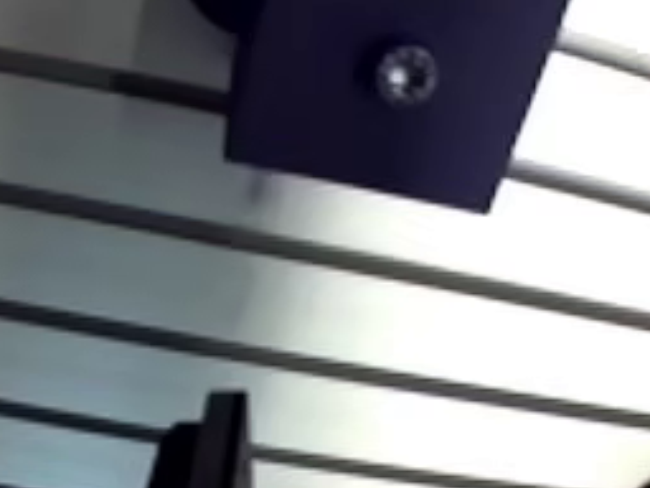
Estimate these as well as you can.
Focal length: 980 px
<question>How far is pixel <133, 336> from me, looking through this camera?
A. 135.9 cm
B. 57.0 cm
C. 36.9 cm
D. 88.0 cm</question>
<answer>C</answer>
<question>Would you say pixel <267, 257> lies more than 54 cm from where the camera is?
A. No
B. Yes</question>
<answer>A</answer>
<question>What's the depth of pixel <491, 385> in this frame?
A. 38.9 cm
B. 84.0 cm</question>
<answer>A</answer>
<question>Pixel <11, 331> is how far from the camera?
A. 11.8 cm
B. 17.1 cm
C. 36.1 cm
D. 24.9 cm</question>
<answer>C</answer>
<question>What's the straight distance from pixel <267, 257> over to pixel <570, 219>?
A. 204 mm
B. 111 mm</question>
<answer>B</answer>
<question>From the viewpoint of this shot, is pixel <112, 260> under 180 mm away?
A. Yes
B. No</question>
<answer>B</answer>
